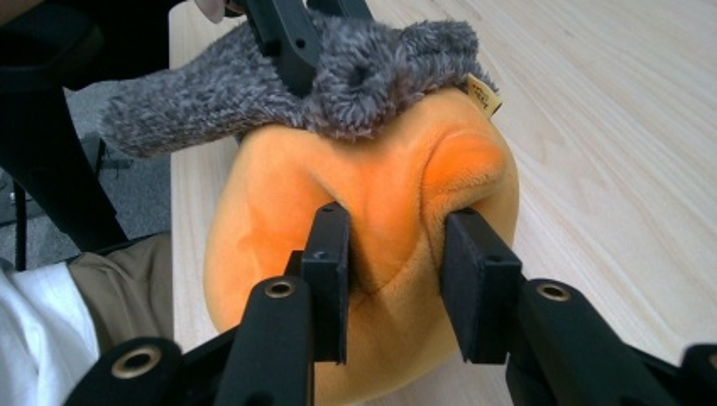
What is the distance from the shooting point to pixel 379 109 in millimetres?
102

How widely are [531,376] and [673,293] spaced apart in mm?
172

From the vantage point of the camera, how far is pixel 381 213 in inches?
3.53

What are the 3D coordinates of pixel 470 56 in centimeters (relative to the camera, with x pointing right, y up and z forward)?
(4.0, 5.2, 13.1)

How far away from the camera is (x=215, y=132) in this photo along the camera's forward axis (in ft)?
0.442

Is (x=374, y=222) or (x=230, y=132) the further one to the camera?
(x=230, y=132)

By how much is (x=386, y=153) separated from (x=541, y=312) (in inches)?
1.99

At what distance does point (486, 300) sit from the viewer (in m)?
0.071

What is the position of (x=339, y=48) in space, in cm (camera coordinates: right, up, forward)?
(-0.5, 4.3, 10.2)

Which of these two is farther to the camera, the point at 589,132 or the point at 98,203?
the point at 98,203

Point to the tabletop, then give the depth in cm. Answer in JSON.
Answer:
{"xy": [609, 109], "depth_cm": 26.2}

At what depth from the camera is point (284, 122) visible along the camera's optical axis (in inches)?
4.81

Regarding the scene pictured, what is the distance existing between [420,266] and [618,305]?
14.7 centimetres

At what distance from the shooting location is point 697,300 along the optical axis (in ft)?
0.585

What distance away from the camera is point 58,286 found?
27.7 cm

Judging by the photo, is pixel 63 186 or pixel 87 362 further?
pixel 63 186

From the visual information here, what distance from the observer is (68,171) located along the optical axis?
37.2 centimetres

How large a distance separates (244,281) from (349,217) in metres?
0.034

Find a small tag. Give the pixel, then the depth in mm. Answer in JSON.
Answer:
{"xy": [481, 93], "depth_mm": 133}
